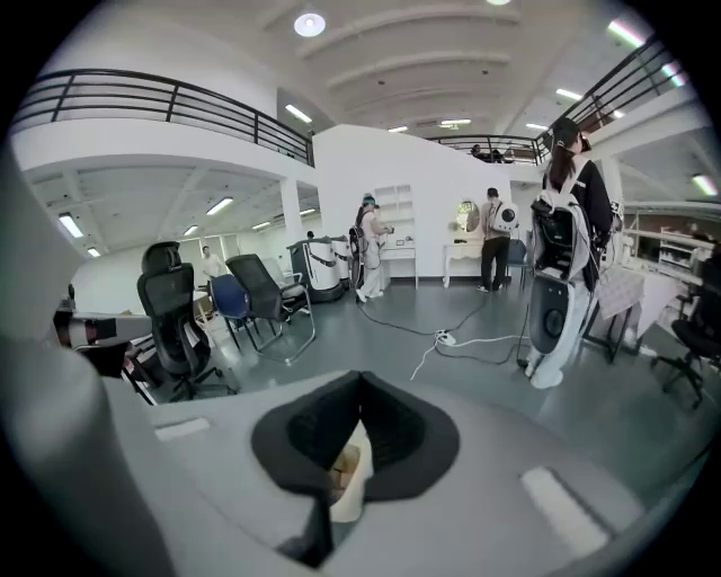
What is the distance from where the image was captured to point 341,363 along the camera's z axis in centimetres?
136.4

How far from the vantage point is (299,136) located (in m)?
3.203

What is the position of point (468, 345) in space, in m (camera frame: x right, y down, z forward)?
(0.942, 0.519, 1.325)

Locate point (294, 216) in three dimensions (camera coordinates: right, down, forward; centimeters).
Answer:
(-133.0, -138.7, 310.4)

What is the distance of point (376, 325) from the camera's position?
6.370 ft

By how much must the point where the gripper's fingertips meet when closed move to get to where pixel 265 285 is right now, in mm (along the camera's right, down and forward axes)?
(-799, -64, 1206)

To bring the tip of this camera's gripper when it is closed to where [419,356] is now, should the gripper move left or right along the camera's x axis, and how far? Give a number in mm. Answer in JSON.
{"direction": "right", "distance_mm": 487}

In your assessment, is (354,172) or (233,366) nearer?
(233,366)

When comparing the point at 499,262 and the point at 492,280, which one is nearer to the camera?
the point at 499,262

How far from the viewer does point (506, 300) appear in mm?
2013

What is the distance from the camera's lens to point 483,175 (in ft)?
8.153

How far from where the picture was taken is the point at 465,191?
2.680 metres

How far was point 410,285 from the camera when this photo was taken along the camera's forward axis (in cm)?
324.0

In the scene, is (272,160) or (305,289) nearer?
(305,289)

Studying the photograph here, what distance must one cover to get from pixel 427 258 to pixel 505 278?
1652 mm

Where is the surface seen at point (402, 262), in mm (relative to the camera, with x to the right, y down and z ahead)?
(878, -536, 3572)

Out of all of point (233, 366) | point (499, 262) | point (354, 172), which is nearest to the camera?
point (233, 366)

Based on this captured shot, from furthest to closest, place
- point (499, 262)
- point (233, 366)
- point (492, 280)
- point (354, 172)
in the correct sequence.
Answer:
point (354, 172), point (492, 280), point (499, 262), point (233, 366)

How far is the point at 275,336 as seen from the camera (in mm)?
1843

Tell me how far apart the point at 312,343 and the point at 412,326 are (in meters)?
1.096

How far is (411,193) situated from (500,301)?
2.441m

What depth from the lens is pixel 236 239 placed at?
545.0cm

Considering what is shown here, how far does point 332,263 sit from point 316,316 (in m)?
1.000

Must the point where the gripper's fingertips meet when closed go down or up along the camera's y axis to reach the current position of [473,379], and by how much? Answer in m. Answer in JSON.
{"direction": "down", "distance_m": 0.588}

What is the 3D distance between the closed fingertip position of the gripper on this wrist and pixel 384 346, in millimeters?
1520

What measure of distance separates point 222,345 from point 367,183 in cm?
376.3

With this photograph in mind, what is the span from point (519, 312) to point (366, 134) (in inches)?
166.27
